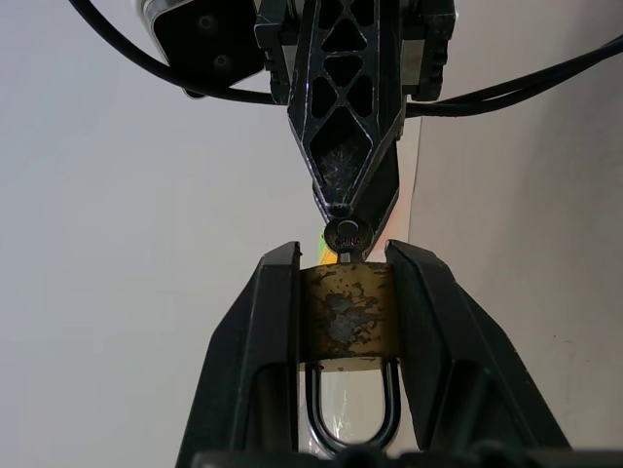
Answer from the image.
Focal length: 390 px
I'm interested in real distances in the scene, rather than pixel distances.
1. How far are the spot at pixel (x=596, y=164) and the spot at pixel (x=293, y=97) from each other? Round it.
20 centimeters
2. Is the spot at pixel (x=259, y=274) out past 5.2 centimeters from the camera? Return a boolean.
true
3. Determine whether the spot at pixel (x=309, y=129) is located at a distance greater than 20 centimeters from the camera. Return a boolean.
false
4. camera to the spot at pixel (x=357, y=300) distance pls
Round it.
9 centimeters
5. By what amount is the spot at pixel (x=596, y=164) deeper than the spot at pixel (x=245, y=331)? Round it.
14 centimeters
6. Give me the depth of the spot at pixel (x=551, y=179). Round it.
24 centimeters
